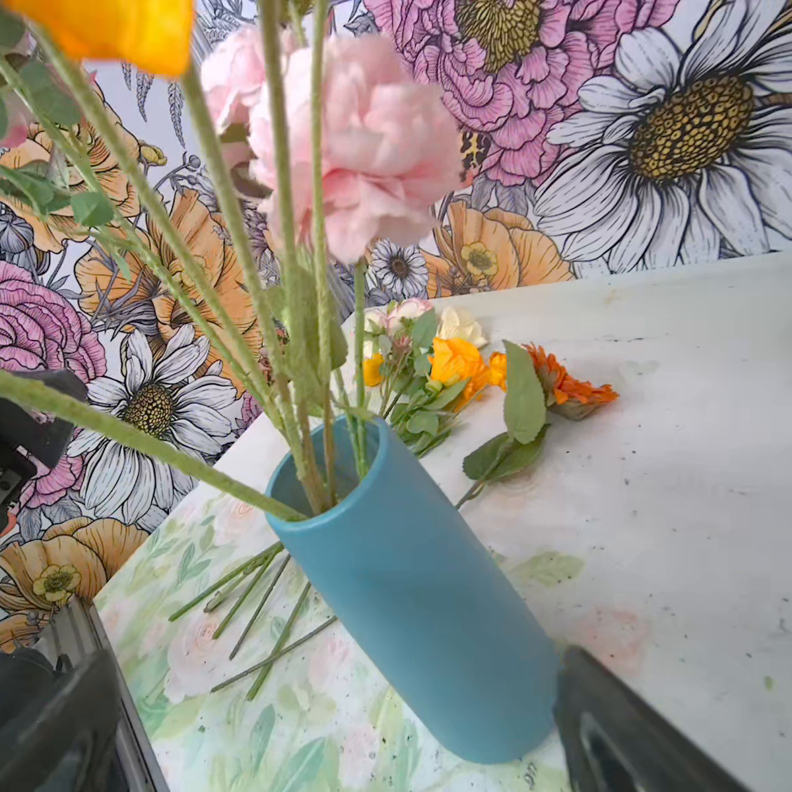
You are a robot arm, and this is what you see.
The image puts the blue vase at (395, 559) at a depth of 192 millimetres.
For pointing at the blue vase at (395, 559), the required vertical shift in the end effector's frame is down.
